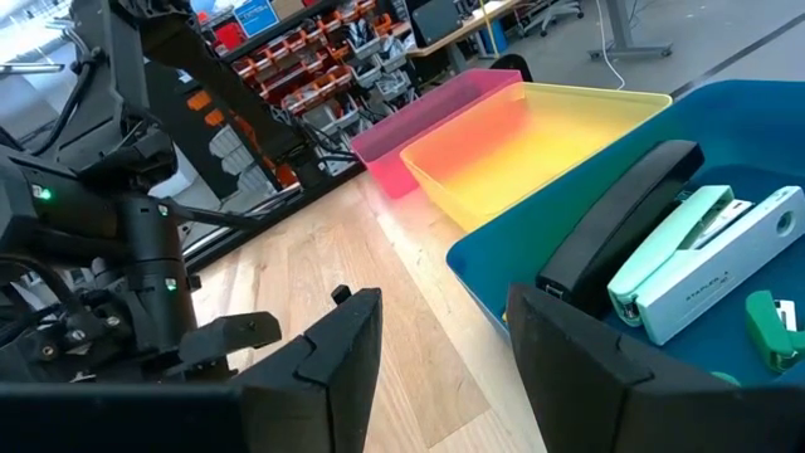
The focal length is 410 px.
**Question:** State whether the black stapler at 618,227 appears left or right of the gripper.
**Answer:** Right

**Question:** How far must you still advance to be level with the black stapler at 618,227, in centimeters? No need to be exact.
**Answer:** 15 centimeters

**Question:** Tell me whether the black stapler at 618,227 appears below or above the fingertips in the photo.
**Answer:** Above

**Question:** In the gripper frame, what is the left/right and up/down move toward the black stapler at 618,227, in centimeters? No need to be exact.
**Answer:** Right: 13 centimeters, then down: 3 centimeters

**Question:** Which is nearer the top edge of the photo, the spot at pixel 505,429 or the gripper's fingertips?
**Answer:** The gripper's fingertips

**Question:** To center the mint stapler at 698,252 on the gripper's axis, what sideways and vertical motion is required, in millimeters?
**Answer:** Right: 161 millimeters, then down: 39 millimeters

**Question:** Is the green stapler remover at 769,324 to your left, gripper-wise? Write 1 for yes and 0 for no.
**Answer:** 0

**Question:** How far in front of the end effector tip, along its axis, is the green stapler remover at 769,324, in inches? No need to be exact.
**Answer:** 3 inches

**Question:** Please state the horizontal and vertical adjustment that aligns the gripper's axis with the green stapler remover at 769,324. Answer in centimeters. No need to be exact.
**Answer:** Right: 17 centimeters, then down: 6 centimeters

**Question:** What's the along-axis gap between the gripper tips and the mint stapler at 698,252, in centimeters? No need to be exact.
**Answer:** 12 centimeters

